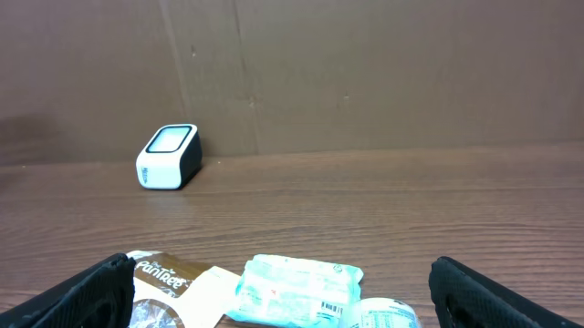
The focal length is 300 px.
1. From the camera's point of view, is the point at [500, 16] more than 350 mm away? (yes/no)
Yes.
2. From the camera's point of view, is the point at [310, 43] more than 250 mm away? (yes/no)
Yes.
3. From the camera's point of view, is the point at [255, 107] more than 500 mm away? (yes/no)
Yes.
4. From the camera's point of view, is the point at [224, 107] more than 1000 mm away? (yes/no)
No.
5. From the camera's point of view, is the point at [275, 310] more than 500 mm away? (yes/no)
No.
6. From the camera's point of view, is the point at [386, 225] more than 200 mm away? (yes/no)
Yes.
